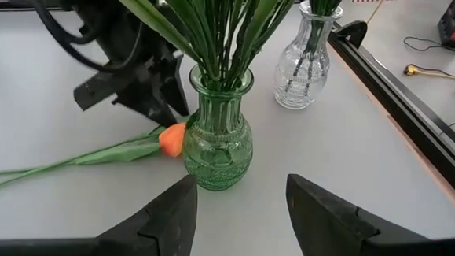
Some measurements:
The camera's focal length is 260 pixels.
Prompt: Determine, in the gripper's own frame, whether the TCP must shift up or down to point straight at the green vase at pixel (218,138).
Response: Down.

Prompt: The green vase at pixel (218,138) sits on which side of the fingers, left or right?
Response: Left.

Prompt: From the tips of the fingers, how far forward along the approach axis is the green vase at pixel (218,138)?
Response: About 4.6 inches.

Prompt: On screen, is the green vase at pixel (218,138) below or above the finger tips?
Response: Above.

